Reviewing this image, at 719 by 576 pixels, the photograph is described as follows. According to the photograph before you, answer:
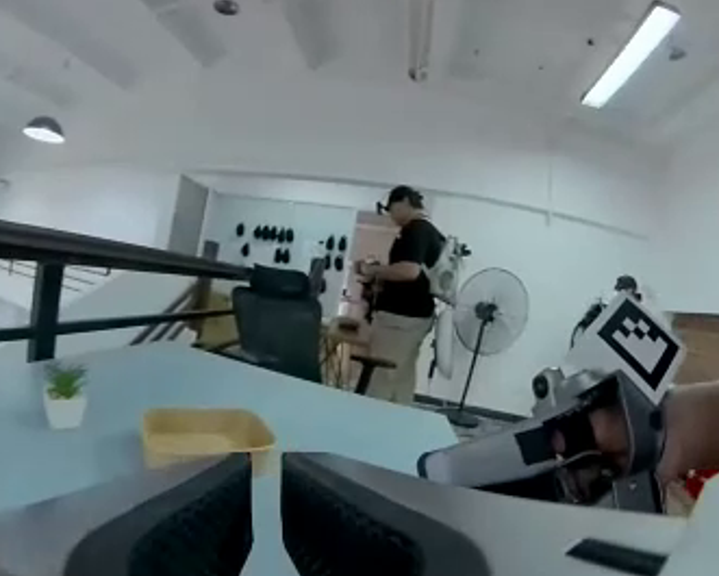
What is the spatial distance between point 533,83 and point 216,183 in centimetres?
453.8

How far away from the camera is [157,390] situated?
1.658ft

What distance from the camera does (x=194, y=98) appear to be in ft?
11.80

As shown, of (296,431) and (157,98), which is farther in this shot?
(157,98)

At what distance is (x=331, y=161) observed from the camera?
3.54 m

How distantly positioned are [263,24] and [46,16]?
2565mm

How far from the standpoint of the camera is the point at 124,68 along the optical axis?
10.600ft

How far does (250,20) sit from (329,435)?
4.03m

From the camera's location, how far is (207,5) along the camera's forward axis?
2553 mm

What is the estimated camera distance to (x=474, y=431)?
308.8 cm

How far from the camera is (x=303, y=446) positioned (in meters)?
0.47

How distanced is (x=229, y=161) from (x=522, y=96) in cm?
343.5

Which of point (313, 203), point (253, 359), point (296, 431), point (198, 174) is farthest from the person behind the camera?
point (313, 203)

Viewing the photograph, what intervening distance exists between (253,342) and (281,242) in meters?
4.11

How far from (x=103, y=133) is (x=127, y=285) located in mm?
3210

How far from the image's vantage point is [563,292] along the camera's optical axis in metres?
3.55

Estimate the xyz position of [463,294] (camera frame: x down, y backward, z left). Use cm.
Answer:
(5.9, -317.5, -98.0)

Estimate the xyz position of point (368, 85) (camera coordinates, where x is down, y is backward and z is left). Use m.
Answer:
(-2.284, -3.491, -0.200)

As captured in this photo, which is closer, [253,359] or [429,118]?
[253,359]

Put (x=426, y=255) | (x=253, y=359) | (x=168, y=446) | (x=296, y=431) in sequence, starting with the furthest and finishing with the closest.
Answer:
1. (x=426, y=255)
2. (x=253, y=359)
3. (x=296, y=431)
4. (x=168, y=446)

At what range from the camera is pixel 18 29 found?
6.028 ft

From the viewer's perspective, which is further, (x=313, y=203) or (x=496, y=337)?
(x=313, y=203)

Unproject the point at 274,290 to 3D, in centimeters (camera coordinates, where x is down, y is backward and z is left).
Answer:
(1.1, -164.1, 42.7)
